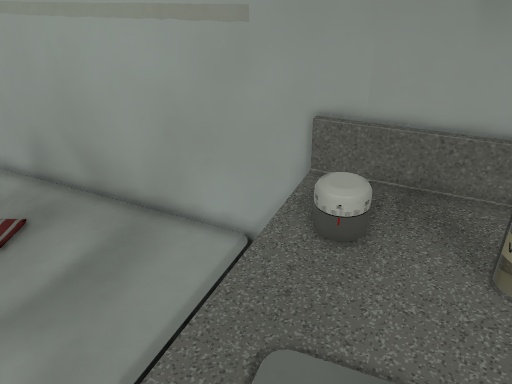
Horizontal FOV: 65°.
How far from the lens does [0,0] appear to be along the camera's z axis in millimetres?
738

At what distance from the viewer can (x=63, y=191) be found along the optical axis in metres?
0.894

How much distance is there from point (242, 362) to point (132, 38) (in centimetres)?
53.7

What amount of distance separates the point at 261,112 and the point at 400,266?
310 mm

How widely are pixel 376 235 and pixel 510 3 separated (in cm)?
27.7

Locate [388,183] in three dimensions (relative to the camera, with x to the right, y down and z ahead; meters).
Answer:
(0.181, -0.012, 0.552)

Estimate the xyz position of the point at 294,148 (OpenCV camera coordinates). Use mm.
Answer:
(58, -66, 611)

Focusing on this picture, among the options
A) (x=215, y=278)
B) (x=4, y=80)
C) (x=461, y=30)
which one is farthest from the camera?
(x=4, y=80)

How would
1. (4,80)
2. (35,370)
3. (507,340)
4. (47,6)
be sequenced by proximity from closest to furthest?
(507,340)
(35,370)
(47,6)
(4,80)

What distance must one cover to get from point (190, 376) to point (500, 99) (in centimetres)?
43.9

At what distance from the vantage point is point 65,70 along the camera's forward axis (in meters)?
0.748

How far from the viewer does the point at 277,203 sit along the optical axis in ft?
2.213

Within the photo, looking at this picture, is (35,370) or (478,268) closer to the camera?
(478,268)

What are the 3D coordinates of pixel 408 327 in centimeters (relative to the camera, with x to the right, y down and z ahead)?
(12.9, 11.5, 34.3)

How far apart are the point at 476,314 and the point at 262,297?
0.188m

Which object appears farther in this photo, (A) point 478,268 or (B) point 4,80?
(B) point 4,80

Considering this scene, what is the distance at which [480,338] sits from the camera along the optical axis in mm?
331

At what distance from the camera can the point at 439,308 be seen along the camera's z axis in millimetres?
360

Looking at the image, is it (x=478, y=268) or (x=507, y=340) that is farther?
(x=478, y=268)

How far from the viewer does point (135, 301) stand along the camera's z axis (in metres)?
0.598

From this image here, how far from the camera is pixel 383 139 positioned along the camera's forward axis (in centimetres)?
53.0

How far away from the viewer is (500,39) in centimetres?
43.6

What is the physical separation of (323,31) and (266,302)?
344mm
